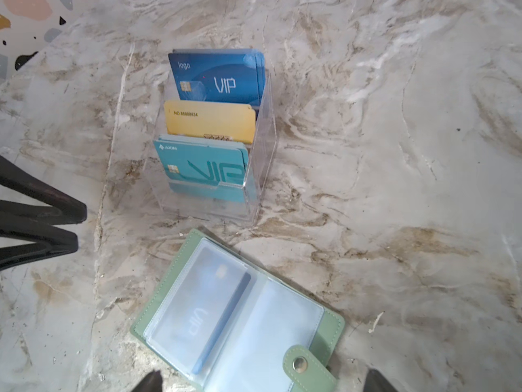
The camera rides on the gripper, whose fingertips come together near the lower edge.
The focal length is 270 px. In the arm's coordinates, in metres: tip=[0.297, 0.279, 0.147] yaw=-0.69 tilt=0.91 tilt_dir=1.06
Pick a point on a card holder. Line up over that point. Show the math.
Card holder: pixel (320, 378)
Going straight down, the gripper lands at: (292, 372)
Gap right in the picture ≈ 0.018 m
Gap up in the picture ≈ -0.003 m
Picture right, in the arm's axes = (cos(yaw), sin(yaw)) = (cos(-0.69), sin(-0.69)) = (0.771, -0.637)
Picture up, in the arm's axes = (-sin(yaw), cos(yaw)) = (0.637, 0.771)
Move = gap right · picture right + gap up · picture up = 0.018 · (0.771, -0.637) + (-0.003) · (0.637, 0.771) = (0.012, -0.014) m
Goal = tip + move = (0.297, 0.279) + (0.012, -0.014) = (0.309, 0.265) m
Distance to move = √(0.012² + (-0.014)²) = 0.018 m
Lined up before the move (within 0.02 m)? 0.018 < 0.02, so yes
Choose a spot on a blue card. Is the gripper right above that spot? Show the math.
Blue card: pixel (217, 79)
Going straight down, the gripper lands at: (292, 372)
Gap right in the picture ≈ -0.053 m
Gap up in the picture ≈ 0.226 m
Picture right, in the arm's axes = (cos(yaw), sin(yaw)) = (cos(-0.69), sin(-0.69)) = (0.771, -0.637)
Picture up, in the arm's axes = (-sin(yaw), cos(yaw)) = (0.637, 0.771)
Move = gap right · picture right + gap up · picture up = -0.053 · (0.771, -0.637) + 0.226 · (0.637, 0.771) = (0.103, 0.208) m
Goal = tip + move = (0.297, 0.279) + (0.103, 0.208) = (0.400, 0.487) m
Distance to move = √(0.103² + 0.208²) = 0.232 m
Lined up (within 0.02 m)? 0.232 ≥ 0.02, so no
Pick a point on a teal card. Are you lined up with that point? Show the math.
Teal card: pixel (203, 166)
Going straight down, the gripper lands at: (292, 372)
Gap right in the picture ≈ -0.072 m
Gap up in the picture ≈ 0.157 m
Picture right, in the arm's axes = (cos(yaw), sin(yaw)) = (cos(-0.69), sin(-0.69)) = (0.771, -0.637)
Picture up, in the arm's axes = (-sin(yaw), cos(yaw)) = (0.637, 0.771)
Move = gap right · picture right + gap up · picture up = -0.072 · (0.771, -0.637) + 0.157 · (0.637, 0.771) = (0.044, 0.167) m
Goal = tip + move = (0.297, 0.279) + (0.044, 0.167) = (0.341, 0.446) m
Distance to move = √(0.044² + 0.167²) = 0.173 m
Lined up (within 0.02 m)? 0.173 ≥ 0.02, so no
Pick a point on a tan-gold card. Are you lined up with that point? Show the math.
Tan-gold card: pixel (211, 120)
Going straight down, the gripper lands at: (292, 372)
Gap right in the picture ≈ -0.059 m
Gap up in the picture ≈ 0.190 m
Picture right, in the arm's axes = (cos(yaw), sin(yaw)) = (cos(-0.69), sin(-0.69)) = (0.771, -0.637)
Picture up, in the arm's axes = (-sin(yaw), cos(yaw)) = (0.637, 0.771)
Move = gap right · picture right + gap up · picture up = -0.059 · (0.771, -0.637) + 0.190 · (0.637, 0.771) = (0.076, 0.184) m
Goal = tip + move = (0.297, 0.279) + (0.076, 0.184) = (0.373, 0.463) m
Distance to move = √(0.076² + 0.184²) = 0.199 m
Lined up (within 0.02 m)? 0.199 ≥ 0.02, so no
